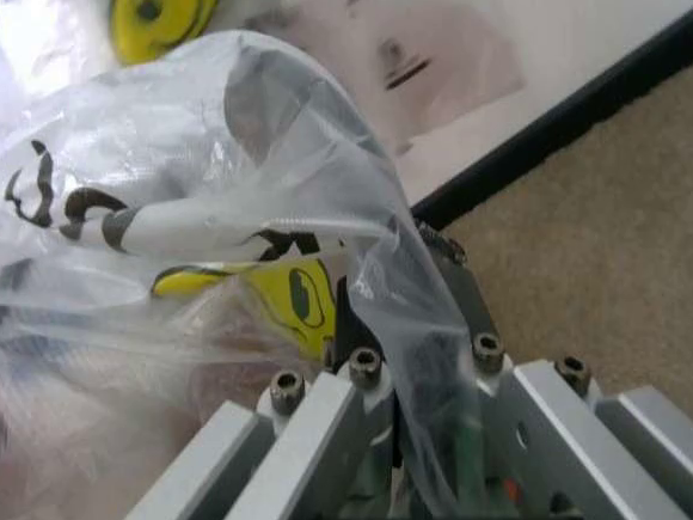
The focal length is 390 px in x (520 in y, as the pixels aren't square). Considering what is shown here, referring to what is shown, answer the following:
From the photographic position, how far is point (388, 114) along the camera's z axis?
29.6 centimetres

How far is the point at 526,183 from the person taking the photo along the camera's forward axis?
484 mm

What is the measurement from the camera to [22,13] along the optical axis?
0.29 m

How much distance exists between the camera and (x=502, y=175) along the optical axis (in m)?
0.49

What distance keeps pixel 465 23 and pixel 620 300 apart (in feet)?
0.92

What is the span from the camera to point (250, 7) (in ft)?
1.03

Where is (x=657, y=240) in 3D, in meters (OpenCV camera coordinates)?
(0.307, -0.014, 0.374)

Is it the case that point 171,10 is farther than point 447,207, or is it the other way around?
point 447,207

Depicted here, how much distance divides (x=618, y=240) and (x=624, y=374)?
112 millimetres

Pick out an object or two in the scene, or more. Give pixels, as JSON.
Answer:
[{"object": "garbage bag", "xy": [213, 244]}]

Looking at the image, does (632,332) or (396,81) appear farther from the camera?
(632,332)

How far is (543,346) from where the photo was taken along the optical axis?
1.318ft

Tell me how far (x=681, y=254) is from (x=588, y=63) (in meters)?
0.17

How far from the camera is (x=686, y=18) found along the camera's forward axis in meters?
0.39

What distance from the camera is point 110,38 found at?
0.961ft

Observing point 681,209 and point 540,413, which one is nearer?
point 540,413

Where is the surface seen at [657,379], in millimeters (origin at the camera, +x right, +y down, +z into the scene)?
(270, 78, 328)

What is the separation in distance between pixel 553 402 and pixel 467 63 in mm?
209
